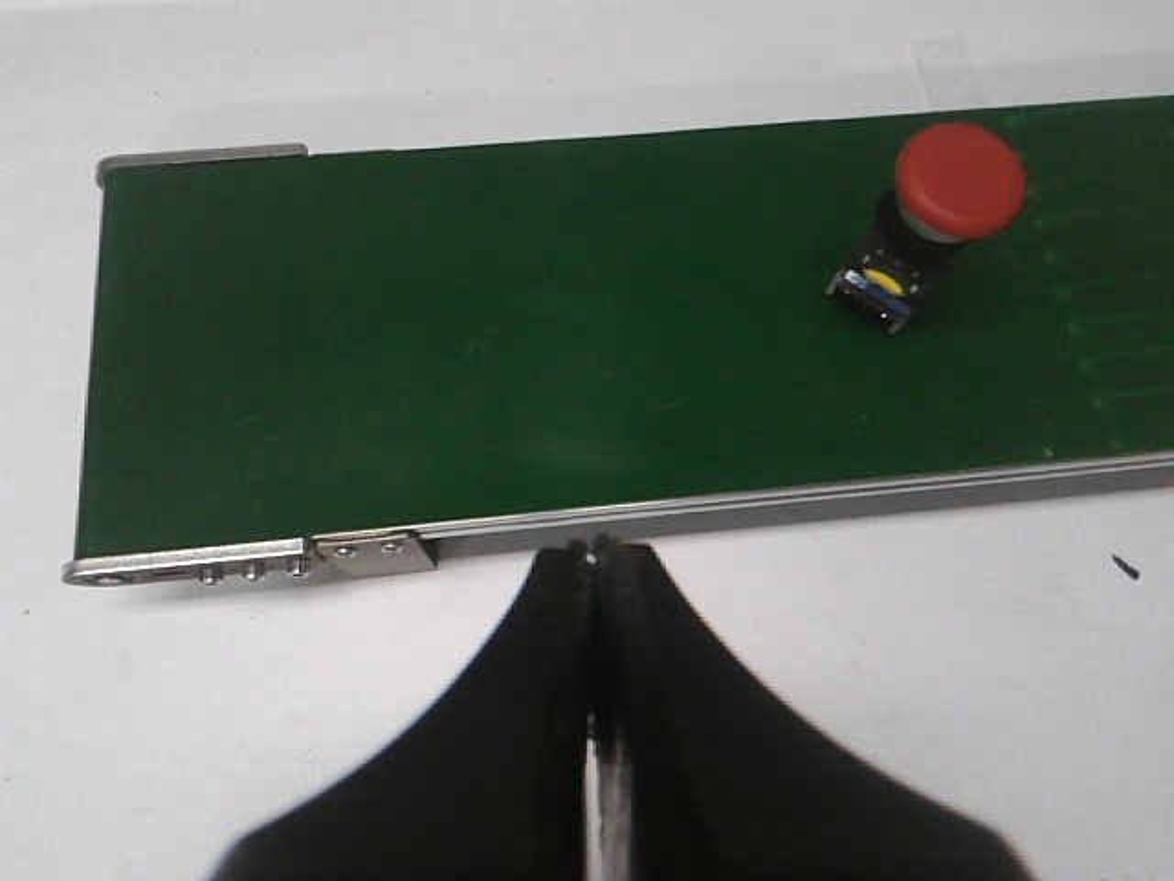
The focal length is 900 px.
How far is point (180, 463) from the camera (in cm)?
30.7
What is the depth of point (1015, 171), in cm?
26.4
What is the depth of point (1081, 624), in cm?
36.8
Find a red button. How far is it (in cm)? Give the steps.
Location: (960, 175)
Opposite edges: (916, 135), (1005, 225)
Size in the image = √((1005 - 916)² + (225 - 135)²) = 127 px
True size ≈ 3.7 cm
Distance = focal length · true size / size in the image = 900 · 3.7 / 127 = 26.2 cm
